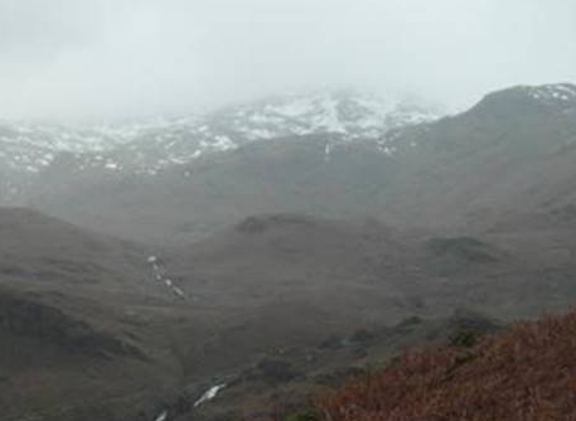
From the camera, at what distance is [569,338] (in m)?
15.4

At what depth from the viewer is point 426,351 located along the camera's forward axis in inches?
705

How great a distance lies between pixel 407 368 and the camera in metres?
16.3

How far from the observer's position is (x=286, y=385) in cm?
7806

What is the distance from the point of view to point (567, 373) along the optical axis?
13262 mm

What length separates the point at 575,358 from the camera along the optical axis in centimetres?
1401

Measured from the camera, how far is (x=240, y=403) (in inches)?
2939
